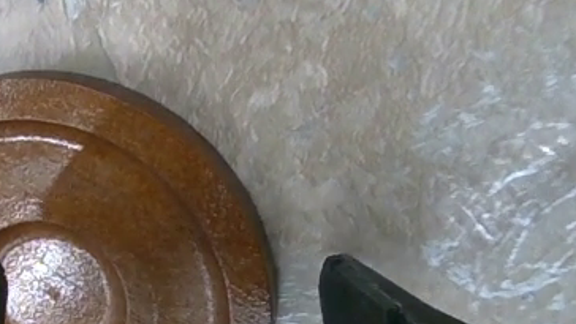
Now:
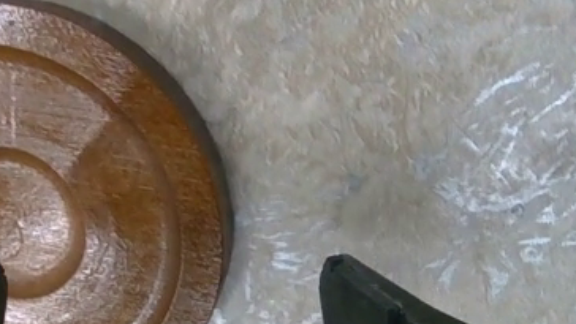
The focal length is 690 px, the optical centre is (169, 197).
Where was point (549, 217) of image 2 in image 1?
[559, 304]
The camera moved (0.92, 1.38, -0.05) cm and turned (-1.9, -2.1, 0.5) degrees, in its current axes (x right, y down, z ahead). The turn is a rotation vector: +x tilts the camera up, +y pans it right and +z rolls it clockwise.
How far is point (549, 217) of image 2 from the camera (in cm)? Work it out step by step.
Match in image 1: (559, 304)
Lens distortion: small
With the camera's turn undone = (559, 304) rotated by (1.9, 2.1, -0.5) degrees = (592, 279)
Shift in y = 279 − 217 = 62 px
Pixels from centre = 279 − 197 = 82 px
Depth = (focal length × move down − pixels from centre × move ahead) ÷ shift = (690 × 1.38 − 82 × (-0.05)) ÷ 62 = (952.2 − (-4.1)) ÷ 62 = 956.3 ÷ 62 = 15.4 cm
